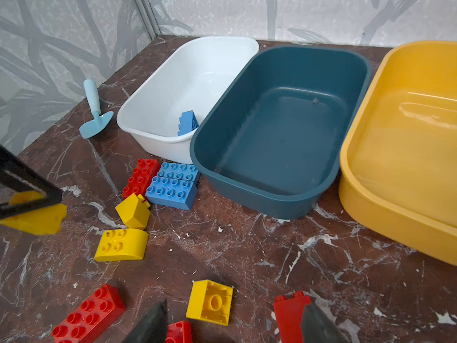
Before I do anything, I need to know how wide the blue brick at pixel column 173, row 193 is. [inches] Something like 1.4 in.
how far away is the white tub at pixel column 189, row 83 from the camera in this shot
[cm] It's 44.3 cm away.
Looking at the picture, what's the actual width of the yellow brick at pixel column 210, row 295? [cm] 4.0 cm or so.
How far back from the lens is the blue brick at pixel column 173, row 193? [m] 0.287 m.
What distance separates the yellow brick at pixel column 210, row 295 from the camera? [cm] Around 20.9 cm.
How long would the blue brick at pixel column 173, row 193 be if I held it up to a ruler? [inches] close to 2.7 in
